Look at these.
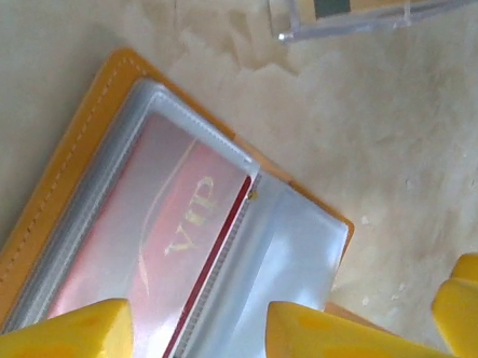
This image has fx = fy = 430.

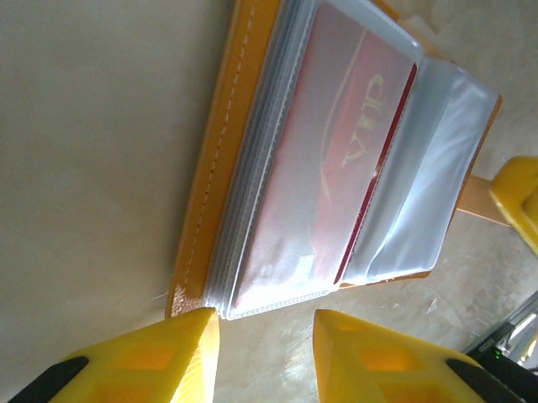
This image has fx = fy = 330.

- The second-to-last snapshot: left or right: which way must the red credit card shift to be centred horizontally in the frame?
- right
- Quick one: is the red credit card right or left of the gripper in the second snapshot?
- right
